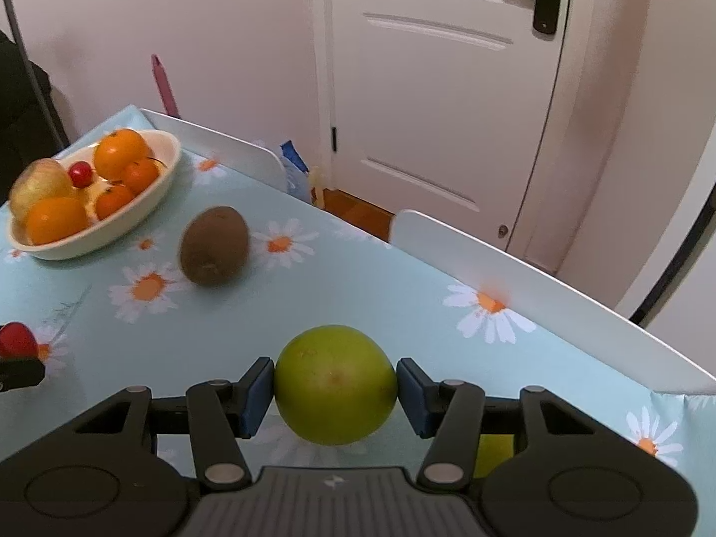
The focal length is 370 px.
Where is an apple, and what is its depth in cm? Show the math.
Location: (334, 379)
Edge pixels: (275, 391), (395, 378)
Span in pixels = √((395 − 275)² + (391 − 378)²) = 121 px
Physical span ≈ 4.3 cm
Depth = focal length × physical span / span in pixels = 370 × 4.3 / 121 = 13.1 cm
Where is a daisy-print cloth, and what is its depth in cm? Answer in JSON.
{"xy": [115, 318], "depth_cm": 22.9}
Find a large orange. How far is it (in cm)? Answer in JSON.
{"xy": [123, 146], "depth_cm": 31.4}
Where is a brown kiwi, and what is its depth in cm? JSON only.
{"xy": [215, 243], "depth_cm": 23.0}
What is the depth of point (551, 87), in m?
0.759
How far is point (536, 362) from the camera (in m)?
0.194
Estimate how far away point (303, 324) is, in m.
0.223
